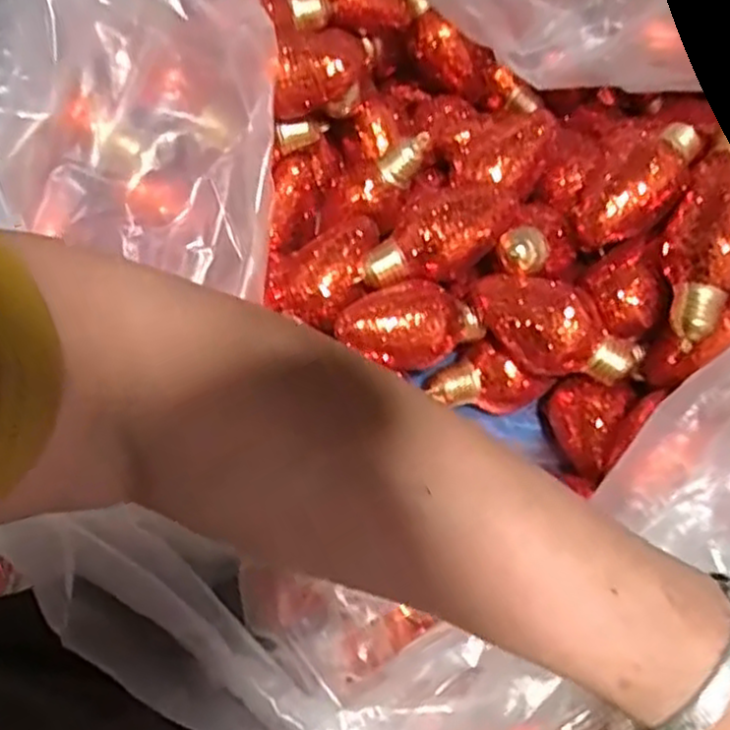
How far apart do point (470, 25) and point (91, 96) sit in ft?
0.74

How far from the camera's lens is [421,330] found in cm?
42.3

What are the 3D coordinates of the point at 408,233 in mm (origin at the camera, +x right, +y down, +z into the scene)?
(26, -77, 435)

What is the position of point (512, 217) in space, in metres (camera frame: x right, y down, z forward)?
(0.086, -0.086, 0.439)

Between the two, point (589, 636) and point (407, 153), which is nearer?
point (589, 636)

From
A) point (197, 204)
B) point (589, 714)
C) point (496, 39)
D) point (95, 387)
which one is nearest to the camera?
point (95, 387)

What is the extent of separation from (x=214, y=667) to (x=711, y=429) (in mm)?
252

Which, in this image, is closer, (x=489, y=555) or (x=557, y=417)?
(x=489, y=555)

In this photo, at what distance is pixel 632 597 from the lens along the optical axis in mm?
201

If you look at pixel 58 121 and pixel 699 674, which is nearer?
pixel 699 674

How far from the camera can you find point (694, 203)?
1.317 feet

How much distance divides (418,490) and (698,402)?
186 mm

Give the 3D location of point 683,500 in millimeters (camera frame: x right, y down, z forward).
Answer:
(132, 56, 309)

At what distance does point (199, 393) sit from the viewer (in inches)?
7.58

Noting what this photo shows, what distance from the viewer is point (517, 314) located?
0.41 m

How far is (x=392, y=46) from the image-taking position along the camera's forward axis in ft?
1.86

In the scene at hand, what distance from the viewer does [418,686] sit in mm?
345

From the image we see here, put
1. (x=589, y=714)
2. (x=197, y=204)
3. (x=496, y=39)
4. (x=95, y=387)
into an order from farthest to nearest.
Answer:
(x=496, y=39), (x=197, y=204), (x=589, y=714), (x=95, y=387)

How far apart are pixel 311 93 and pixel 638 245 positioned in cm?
21.4

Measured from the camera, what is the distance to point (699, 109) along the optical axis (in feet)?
1.68

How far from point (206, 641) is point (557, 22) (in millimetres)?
421

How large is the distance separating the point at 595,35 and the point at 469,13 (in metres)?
0.08

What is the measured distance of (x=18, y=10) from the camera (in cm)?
36.6
